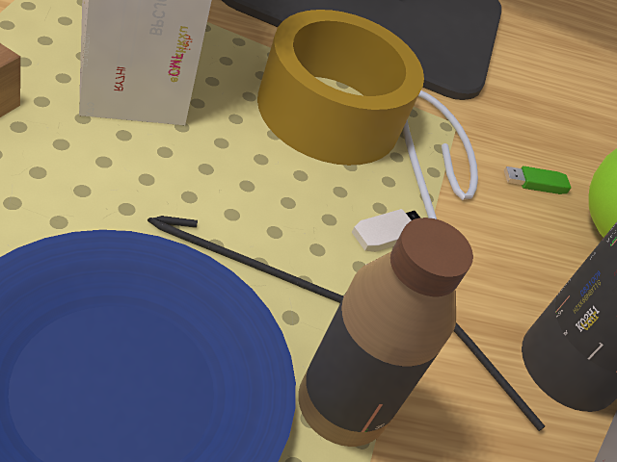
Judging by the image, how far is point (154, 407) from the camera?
0.374m

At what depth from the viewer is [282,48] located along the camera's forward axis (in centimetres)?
50.9

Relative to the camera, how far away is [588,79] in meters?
0.682

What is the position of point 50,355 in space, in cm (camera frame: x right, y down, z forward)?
(-11.9, 5.8, 37.7)

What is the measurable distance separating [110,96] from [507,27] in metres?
0.377

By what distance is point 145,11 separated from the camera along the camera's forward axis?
441mm

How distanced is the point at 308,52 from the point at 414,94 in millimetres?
88

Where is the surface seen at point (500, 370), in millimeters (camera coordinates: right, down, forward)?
(106, 77, 450)

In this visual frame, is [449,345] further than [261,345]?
Yes

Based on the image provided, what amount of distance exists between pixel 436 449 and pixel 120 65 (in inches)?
10.74

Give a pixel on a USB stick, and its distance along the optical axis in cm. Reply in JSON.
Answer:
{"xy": [538, 179], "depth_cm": 56.0}

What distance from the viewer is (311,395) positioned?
0.384 meters

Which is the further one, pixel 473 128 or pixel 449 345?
pixel 473 128

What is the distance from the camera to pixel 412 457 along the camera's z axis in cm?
39.9

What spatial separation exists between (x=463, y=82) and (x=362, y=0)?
0.359 ft

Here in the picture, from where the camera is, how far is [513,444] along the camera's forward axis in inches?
16.53

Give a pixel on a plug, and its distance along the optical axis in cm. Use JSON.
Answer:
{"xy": [382, 229], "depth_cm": 48.6}

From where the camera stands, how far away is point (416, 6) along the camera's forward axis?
2.184 feet

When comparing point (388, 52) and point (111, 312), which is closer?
point (111, 312)
